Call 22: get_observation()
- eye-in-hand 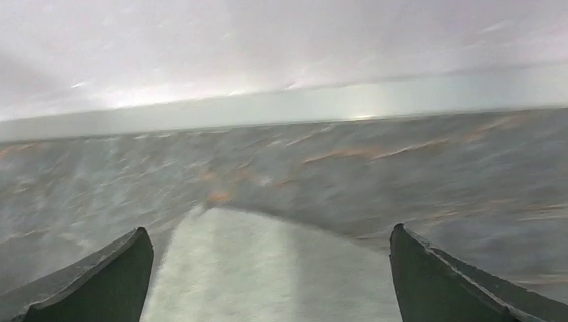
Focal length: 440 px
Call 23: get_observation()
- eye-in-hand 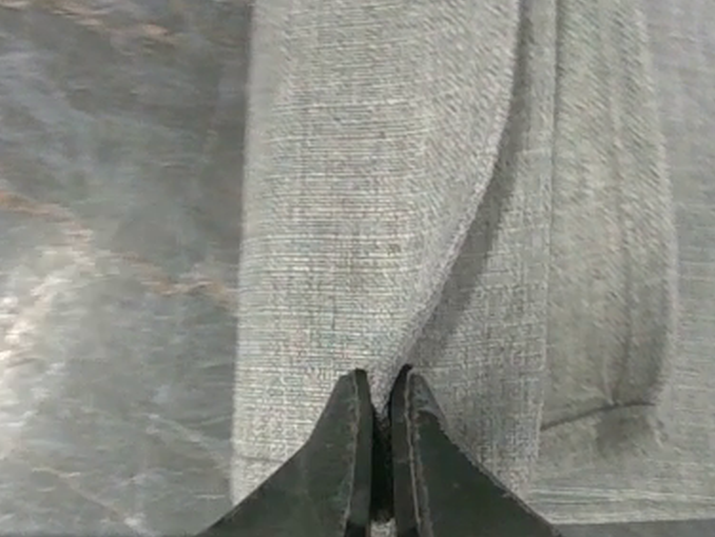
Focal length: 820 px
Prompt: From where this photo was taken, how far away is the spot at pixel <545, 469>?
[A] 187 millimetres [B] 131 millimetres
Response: [A]

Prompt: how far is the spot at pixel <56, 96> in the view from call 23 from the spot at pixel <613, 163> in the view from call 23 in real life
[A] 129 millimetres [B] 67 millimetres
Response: [A]

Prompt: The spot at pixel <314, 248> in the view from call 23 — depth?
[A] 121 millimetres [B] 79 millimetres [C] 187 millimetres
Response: [C]

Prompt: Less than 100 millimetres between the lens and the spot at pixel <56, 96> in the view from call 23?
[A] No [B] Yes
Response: [A]

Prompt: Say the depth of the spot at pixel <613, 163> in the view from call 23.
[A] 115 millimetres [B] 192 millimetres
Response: [B]

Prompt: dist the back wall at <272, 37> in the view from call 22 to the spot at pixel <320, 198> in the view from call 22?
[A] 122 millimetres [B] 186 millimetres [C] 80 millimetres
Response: [C]

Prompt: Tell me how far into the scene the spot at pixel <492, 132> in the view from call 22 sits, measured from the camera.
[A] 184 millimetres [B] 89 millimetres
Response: [A]

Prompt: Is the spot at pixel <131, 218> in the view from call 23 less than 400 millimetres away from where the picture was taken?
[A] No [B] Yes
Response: [B]

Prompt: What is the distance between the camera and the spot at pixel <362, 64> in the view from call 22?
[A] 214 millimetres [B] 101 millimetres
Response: [A]

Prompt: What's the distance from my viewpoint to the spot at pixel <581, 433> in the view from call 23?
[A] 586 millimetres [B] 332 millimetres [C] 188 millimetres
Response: [C]

